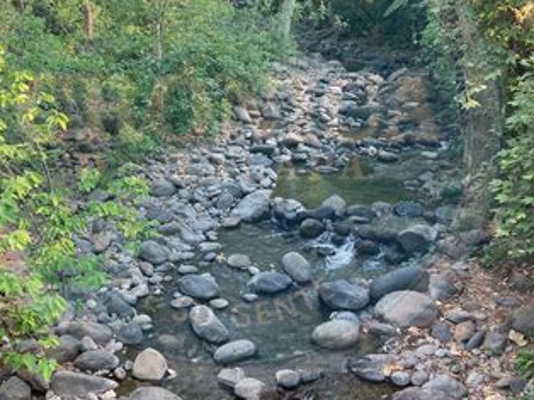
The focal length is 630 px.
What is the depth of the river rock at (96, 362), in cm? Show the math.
Edge pixels: (74, 363), (118, 358)
True size ~ 36.7 cm
Size in the image = sqrt((118 - 74)**2 + (363 - 358)**2) = 44 px
Depth = focal length * true size / size in the image = 630 * 36.7 / 44 = 525.5 cm
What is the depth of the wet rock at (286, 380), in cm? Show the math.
Edge pixels: (275, 379), (301, 379)
True size ~ 21.2 cm
Size in the image = 301 - 275 = 26 px
Depth = focal length * true size / size in the image = 630 * 21.2 / 26 = 513.7 cm
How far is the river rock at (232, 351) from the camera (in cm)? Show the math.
Edge pixels: (213, 357), (256, 345)
True size ~ 39.7 cm
Size in the image = sqrt((256 - 213)**2 + (357 - 345)**2) = 45 px
Depth = focal length * true size / size in the image = 630 * 39.7 / 45 = 555.8 cm
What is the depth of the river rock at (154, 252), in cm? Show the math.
Edge pixels: (138, 253), (171, 253)
True size ~ 38.0 cm
Size in the image = 171 - 138 = 33 px
Depth = focal length * true size / size in the image = 630 * 38.0 / 33 = 725.5 cm
